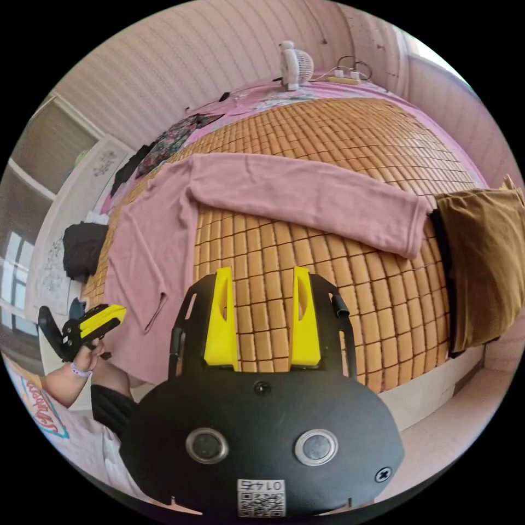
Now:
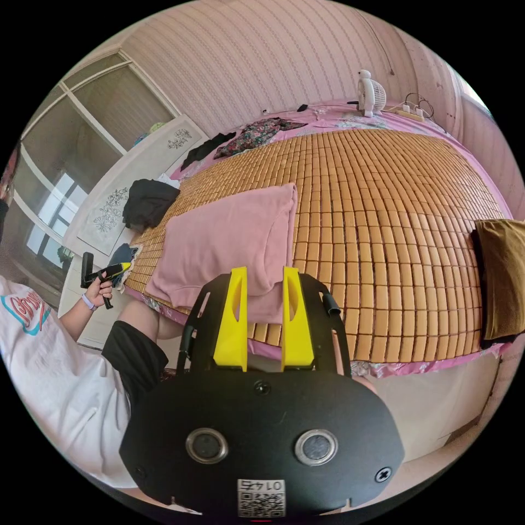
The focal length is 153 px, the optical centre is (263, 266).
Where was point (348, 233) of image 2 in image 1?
[256, 264]
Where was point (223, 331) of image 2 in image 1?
moved
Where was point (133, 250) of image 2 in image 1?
[82, 305]
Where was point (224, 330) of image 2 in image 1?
moved
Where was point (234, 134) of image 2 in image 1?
[154, 144]
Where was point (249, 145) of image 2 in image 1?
[163, 156]
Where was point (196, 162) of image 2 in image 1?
[123, 184]
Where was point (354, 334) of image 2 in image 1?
hidden
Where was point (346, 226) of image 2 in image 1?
[253, 252]
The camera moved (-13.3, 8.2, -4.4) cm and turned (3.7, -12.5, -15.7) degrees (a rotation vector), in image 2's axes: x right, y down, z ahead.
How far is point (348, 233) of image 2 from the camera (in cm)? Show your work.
In image 1: (256, 264)
Lens distortion: too large to triangulate
Depth by eye ≈ 27.8 cm
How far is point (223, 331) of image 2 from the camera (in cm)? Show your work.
In image 1: it moved, so can't triangulate
Depth by eye ≈ 7.0 cm
